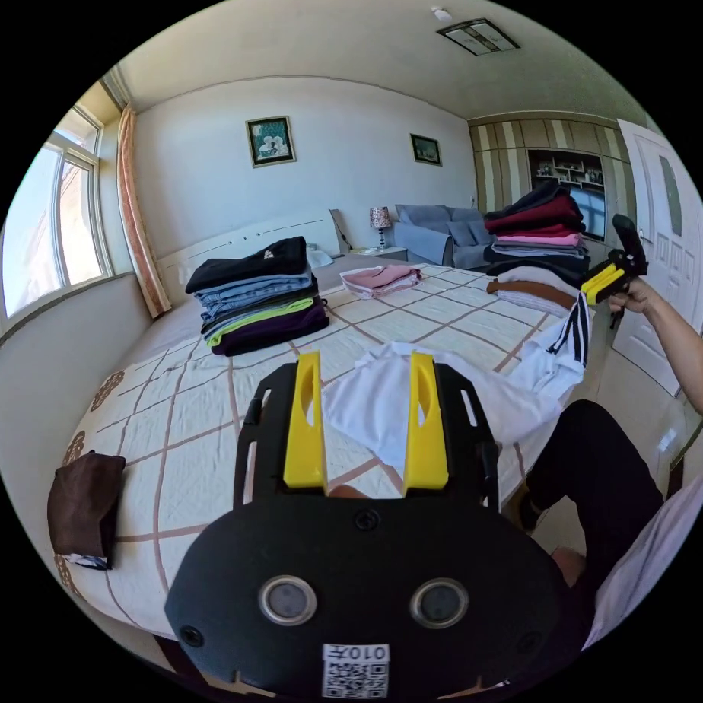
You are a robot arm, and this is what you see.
Prompt: Quick sanity check: the point at 488,207 more than 7 m out from the camera? (Y/N)
Response: N

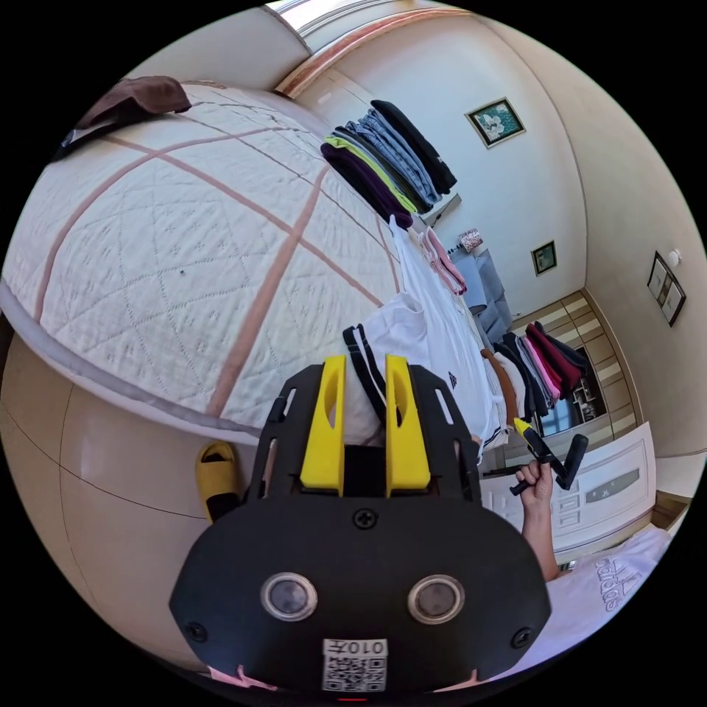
Prompt: Quick sanity check: the point at 470,296 more than 5 m out from the camera? (Y/N)
Response: N

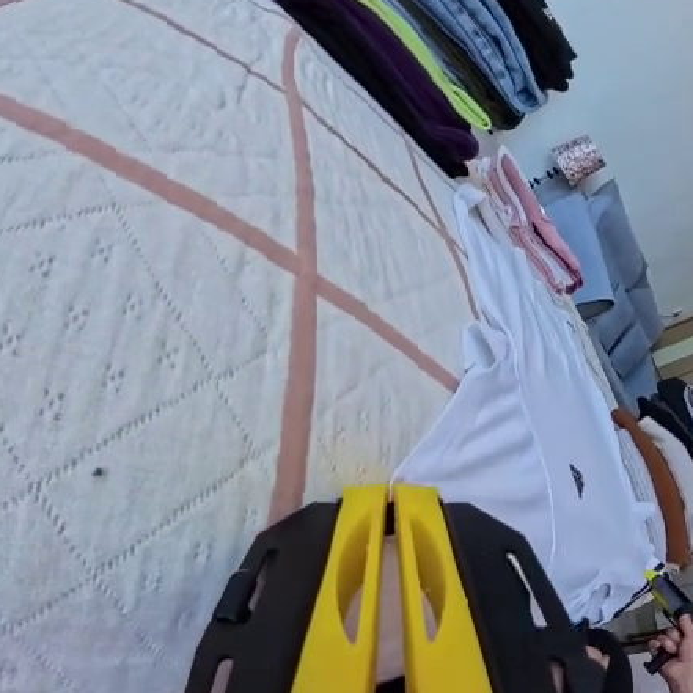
Prompt: Quick sanity check: the point at 307,395 more than 0.4 m out from the camera? (Y/N)
Response: N

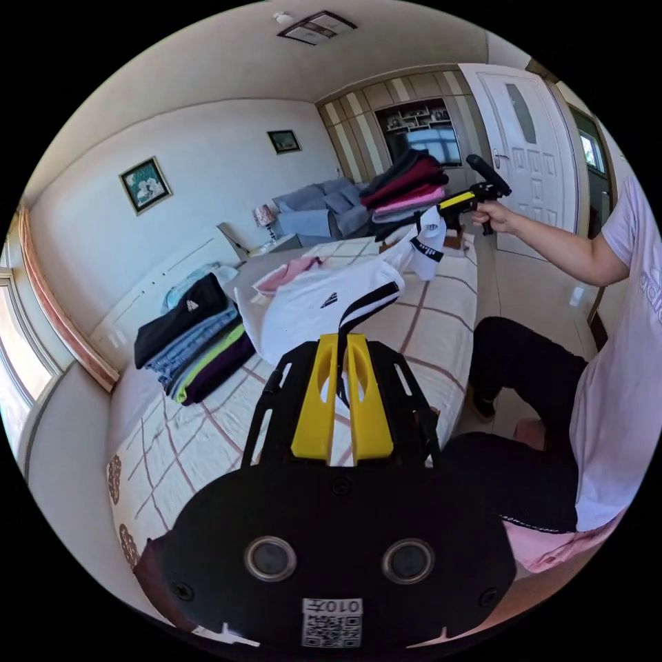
Prompt: Quick sanity check: the point at 183,327 more than 0.24 m out from the camera? (Y/N)
Response: Y

